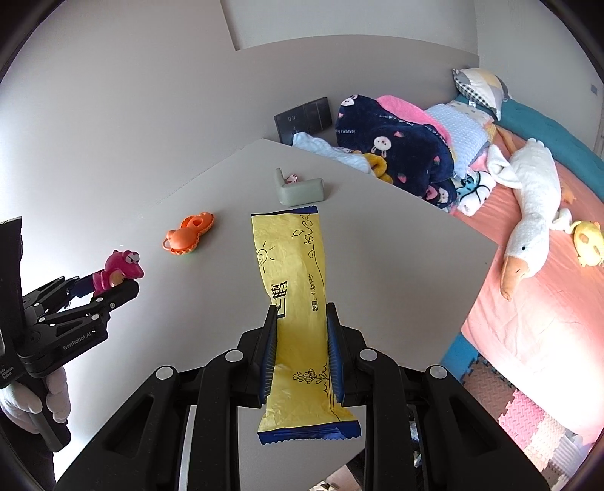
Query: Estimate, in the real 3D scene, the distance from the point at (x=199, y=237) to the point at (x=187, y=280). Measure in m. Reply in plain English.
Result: Somewhere around 0.060 m.
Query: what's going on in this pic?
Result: A black gripper holds up a long yellow packet in front of a grey-white tabletop with a few small items on it, while another gripper at the left holds a pinkish-red toy and a bed with plush toys and blankets sits at the right.
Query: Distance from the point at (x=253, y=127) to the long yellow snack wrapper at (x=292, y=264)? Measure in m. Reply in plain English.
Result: Approximately 0.435 m.
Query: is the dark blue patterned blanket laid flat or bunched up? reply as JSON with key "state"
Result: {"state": "bunched up"}
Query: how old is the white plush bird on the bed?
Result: Can't tell its age from a photo.
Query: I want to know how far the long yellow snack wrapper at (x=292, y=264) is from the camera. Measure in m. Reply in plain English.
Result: Somewhere near 0.130 m.
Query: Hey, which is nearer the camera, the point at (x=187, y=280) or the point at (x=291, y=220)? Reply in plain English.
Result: The point at (x=291, y=220) is in front.
